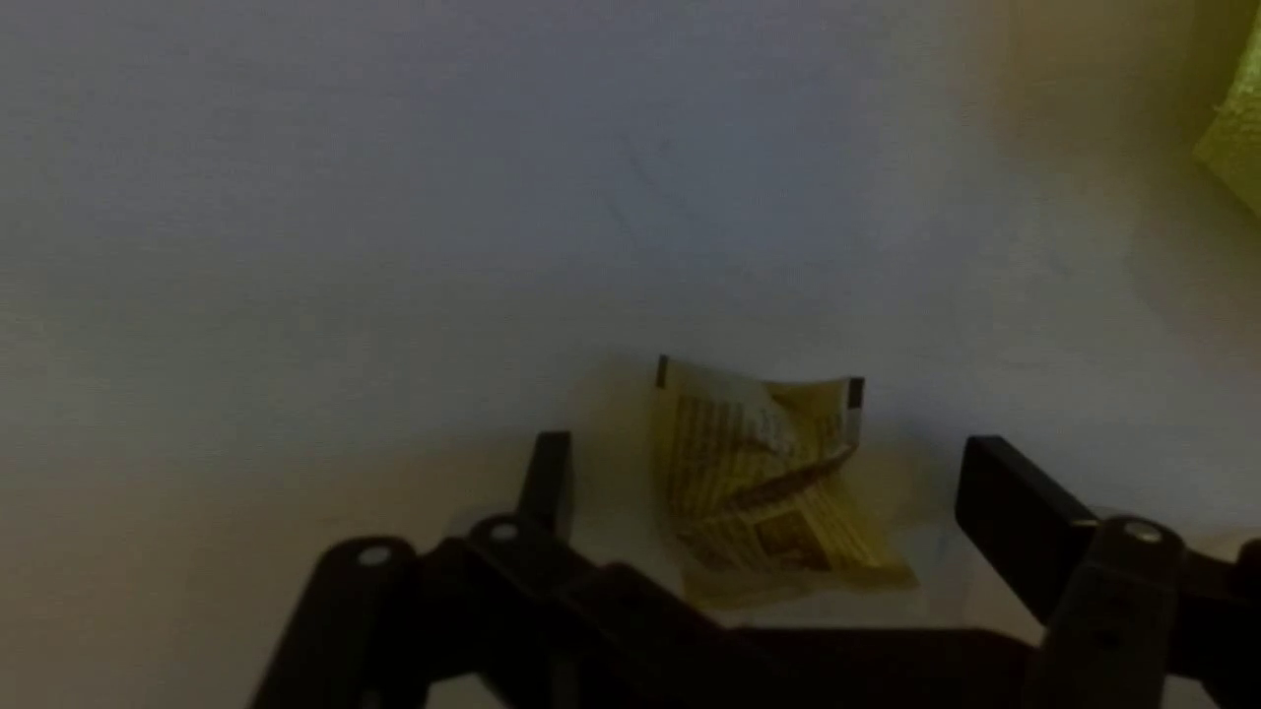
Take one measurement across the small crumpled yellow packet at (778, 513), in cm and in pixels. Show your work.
Physical span ~ 4.6 cm
Edges: (761, 381), (790, 596)
Span in pixels = sqrt((790 - 761)**2 + (596 - 381)**2) = 217 px
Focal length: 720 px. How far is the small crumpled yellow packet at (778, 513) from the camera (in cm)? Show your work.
Depth = focal length * physical span / span in pixels = 720 * 4.6 / 217 = 15.3 cm
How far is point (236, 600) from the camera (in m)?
0.159
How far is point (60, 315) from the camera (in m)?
0.146
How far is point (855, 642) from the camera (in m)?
0.093
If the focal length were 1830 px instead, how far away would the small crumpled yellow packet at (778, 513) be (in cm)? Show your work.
Depth = focal length * physical span / span in pixels = 1830 * 4.6 / 217 = 38.8 cm
